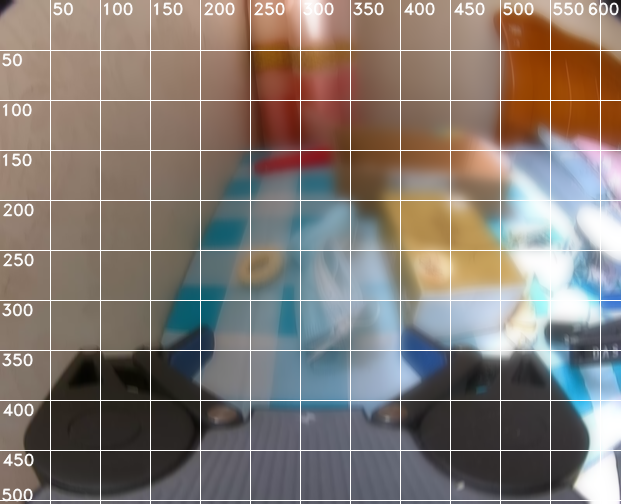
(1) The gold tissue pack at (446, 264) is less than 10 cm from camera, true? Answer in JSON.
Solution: {"result": false}
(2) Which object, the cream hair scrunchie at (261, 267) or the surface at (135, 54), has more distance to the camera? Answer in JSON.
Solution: {"result": "cream hair scrunchie at (261, 267)"}
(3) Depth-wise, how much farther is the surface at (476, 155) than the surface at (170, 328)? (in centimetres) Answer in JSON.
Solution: {"result_cm": 12.4}
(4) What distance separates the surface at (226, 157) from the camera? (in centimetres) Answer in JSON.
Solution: {"result_cm": 42.6}
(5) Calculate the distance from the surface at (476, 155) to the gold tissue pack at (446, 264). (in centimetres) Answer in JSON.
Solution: {"result_cm": 28.6}
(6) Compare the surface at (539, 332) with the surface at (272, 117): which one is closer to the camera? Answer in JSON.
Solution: {"result": "surface at (539, 332)"}
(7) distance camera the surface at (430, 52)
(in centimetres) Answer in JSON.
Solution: {"result_cm": 85.5}
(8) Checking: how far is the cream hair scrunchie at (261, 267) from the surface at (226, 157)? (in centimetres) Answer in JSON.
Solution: {"result_cm": 23.6}
